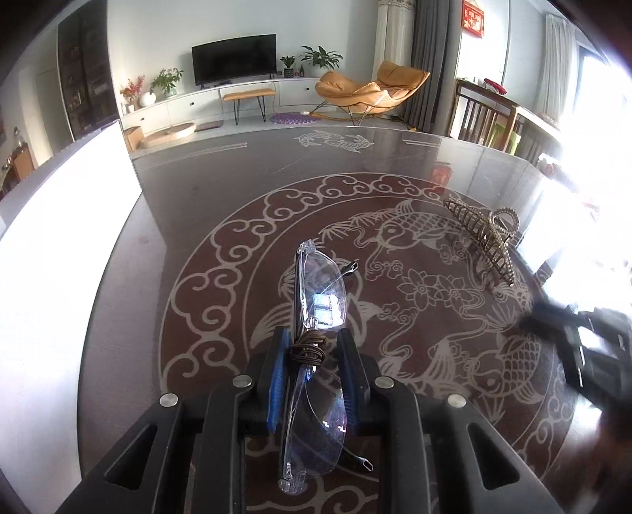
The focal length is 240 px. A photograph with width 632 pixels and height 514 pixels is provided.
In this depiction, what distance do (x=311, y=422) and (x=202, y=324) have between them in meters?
0.091

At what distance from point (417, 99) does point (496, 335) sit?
9.958ft

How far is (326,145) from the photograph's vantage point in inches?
13.04

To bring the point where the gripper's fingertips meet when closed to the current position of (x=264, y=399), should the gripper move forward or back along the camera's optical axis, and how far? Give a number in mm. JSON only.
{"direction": "back", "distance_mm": 58}

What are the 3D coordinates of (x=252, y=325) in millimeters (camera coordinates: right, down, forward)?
(-36, 31, 150)

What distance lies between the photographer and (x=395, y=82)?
1.614 meters

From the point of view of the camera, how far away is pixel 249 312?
0.155m

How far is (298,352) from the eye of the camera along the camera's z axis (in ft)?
0.376

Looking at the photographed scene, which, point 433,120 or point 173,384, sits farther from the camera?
point 433,120

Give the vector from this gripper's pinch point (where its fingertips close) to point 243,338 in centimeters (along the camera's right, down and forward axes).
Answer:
(-4.0, 0.3, 1.3)

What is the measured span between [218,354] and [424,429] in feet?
0.389

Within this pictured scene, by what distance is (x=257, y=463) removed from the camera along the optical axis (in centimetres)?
9.8

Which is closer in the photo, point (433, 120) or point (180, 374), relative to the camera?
point (180, 374)

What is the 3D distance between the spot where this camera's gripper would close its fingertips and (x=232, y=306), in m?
0.060

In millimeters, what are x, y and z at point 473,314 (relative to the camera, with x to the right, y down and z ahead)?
(125, 29, 154)

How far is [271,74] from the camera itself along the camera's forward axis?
2.011 meters

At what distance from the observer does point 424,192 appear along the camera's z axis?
0.845 ft

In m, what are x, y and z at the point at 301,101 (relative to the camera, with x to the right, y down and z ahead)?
(-0.081, -1.906, 2.168)

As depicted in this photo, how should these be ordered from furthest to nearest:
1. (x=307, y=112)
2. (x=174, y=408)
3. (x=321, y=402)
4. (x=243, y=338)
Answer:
(x=307, y=112) → (x=243, y=338) → (x=321, y=402) → (x=174, y=408)

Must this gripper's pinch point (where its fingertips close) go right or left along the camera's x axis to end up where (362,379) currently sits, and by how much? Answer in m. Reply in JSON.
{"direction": "right", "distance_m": 0.019}

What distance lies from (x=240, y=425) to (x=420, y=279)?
160 mm

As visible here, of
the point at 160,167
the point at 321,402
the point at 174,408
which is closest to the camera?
the point at 174,408

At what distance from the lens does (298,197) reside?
23.8 cm

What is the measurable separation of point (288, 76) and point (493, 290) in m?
2.969

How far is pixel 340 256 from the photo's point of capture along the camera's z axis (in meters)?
0.188

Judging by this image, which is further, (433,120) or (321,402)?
(433,120)

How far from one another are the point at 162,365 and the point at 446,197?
330mm
